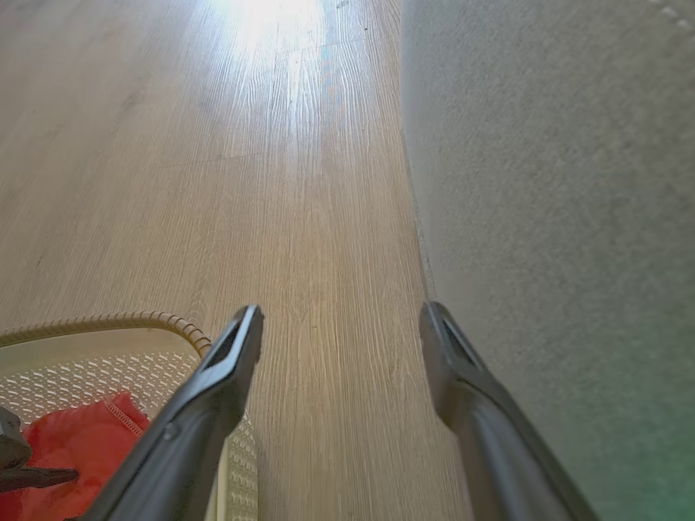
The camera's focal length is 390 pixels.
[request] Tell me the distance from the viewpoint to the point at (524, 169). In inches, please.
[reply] 5.1 inches.
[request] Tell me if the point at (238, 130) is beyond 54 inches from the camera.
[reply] No.
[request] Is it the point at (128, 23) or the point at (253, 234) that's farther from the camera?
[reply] The point at (128, 23).
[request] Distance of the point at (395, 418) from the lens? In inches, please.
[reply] 13.9 inches.
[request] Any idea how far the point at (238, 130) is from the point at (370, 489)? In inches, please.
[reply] 20.9 inches.
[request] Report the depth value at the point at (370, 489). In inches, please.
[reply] 12.9 inches.
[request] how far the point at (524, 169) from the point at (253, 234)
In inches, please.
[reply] 15.8 inches.
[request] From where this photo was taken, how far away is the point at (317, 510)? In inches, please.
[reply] 12.7 inches.
